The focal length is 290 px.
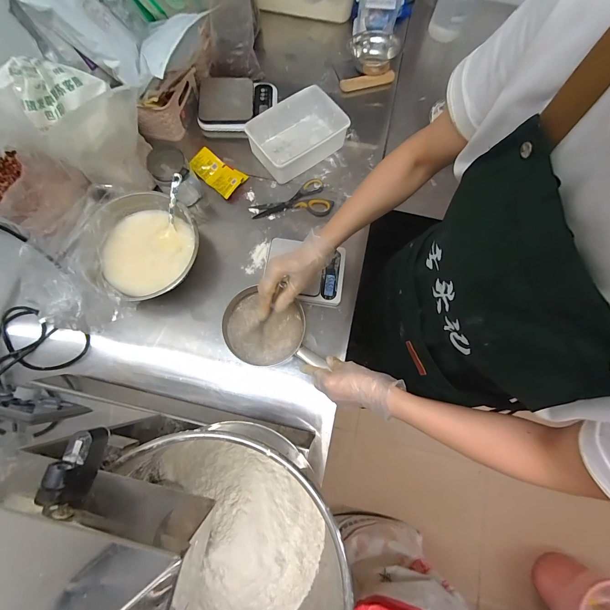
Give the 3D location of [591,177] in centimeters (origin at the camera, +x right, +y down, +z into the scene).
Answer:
(20.2, -9.0, 20.6)

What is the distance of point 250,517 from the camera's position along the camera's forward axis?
36.8 cm

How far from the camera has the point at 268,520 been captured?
374 mm

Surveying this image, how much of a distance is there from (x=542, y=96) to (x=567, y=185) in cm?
8.0

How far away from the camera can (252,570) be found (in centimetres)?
35.3

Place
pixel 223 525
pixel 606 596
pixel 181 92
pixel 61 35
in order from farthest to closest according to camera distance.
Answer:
pixel 606 596
pixel 181 92
pixel 61 35
pixel 223 525

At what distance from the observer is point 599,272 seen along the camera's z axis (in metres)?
0.21

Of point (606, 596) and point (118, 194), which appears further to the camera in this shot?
point (606, 596)

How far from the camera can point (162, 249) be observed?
0.64 metres

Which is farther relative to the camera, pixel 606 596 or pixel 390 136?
pixel 606 596

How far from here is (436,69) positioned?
879 mm

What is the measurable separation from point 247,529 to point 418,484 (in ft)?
3.98

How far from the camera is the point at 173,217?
0.64 m

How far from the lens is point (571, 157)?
218 mm

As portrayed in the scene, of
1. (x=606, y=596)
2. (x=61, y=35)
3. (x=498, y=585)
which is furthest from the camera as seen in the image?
(x=498, y=585)

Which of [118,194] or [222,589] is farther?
[118,194]

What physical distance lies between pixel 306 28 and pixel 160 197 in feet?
2.28

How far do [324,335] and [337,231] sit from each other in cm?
24.8

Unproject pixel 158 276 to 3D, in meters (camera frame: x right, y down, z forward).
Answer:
(-0.309, -0.060, 0.615)

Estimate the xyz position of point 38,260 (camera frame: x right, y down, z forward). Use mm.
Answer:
(-480, -81, 526)

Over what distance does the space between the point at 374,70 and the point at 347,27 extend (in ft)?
0.69

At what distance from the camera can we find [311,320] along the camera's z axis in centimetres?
64.7

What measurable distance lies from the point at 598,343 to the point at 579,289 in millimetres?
42
